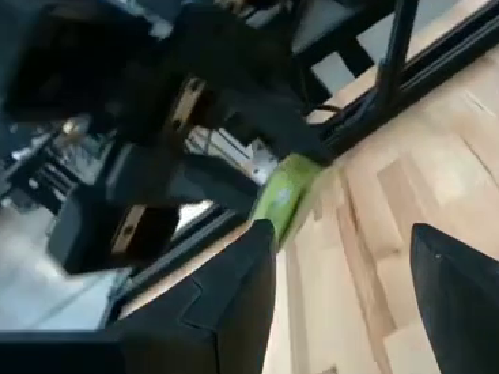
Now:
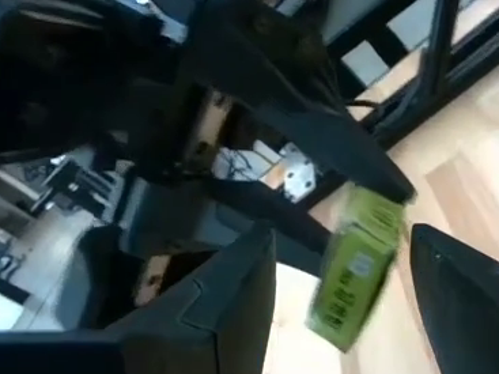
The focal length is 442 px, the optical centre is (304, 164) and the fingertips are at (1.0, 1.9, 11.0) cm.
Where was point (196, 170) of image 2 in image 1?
[172, 141]
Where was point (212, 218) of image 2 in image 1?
[182, 176]
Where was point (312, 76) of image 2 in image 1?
[271, 73]
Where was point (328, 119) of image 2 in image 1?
[280, 105]
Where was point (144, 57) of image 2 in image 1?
[136, 48]
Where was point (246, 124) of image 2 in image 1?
[214, 108]
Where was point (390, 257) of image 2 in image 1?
[302, 192]
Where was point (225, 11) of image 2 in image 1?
[202, 17]
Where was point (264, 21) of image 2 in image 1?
[232, 27]
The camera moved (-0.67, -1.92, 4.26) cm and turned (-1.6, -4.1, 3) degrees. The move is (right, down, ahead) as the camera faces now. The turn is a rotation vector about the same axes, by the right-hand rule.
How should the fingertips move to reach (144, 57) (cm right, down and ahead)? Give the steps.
Same point in image 1: (136, 48)
Lens distortion: small
Corrected for the turn = (136, 48) rotated by (1.6, 4.1, -3) degrees = (164, 46)
Parallax in x = 164 - 144 = 20 px
Pixels from centre = 164 - 304 = -140 px
Depth = (focal length · move right - pixels from centre · move ahead) / parallax = (442 · (-0.67) - (-140) · 4.26) / 20 = (-296.14 - (-596.4)) / 20 = 300.26 / 20 = 15.0 cm
Right of the camera = (x - centre x) · depth / focal length = (144 - 304) · 15.0 / 442 = -5.4 cm
Down from the camera = (y - centre y) · depth / focal length = (57 - 164) · 15.0 / 442 = -3.6 cm
Offset = (right, down, depth) - fingertips = (-5.4, -3.6, 15.0) - (1.0, 1.9, 11.0) = (-6.4, -5.5, 4.0) cm
Between the fingers? no
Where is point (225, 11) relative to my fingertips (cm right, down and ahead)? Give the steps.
Same point in image 1: (202, 17)
Lens distortion: small
Corrected for the turn = (202, 17) rotated by (1.6, 4.1, -3) degrees = (226, 10)
Parallax in x = 226 - 225 = 1 px, too small to triangulate
Estimated depth ≈ 13.0 cm
Right of the camera = (x - centre x) · depth / focal length = (225 - 304) · 13.0 / 442 = -2.3 cm
Down from the camera = (y - centre y) · depth / focal length = (11 - 164) · 13.0 / 442 = -4.5 cm
Offset = (right, down, depth) - fingertips = (-2.3, -4.5, 13.0) - (1.0, 1.9, 11.0) = (-3.3, -6.4, 2.0) cm
Between the fingers? no
